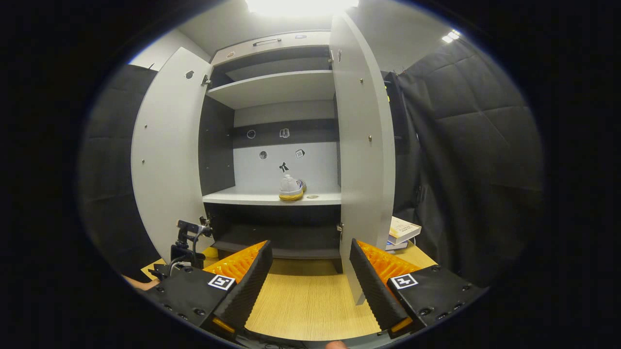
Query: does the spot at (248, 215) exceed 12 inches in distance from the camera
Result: yes
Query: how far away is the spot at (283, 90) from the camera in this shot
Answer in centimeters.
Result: 50.2 centimeters
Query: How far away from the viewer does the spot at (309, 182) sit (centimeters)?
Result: 68.3 centimeters
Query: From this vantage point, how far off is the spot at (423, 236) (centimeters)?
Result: 77.9 centimeters
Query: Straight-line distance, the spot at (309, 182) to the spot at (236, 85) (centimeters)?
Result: 54.3 centimeters
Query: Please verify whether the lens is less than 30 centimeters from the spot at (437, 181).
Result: no
